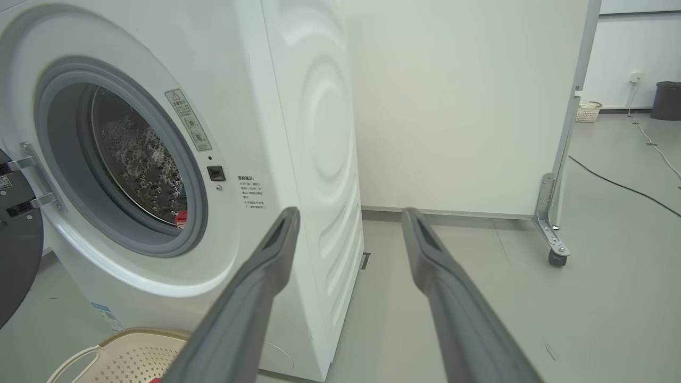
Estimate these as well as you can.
Determine the distance from point [169, 218] to point [261, 101]. Measure in millimeters. Just the number. 385
how far between point [584, 251] and point [426, 175]
Measure in millimeters. Just the number. 539
How much larger is the depth of point [584, 251] than that of point [261, 101], in millimeters? Just the number. 509
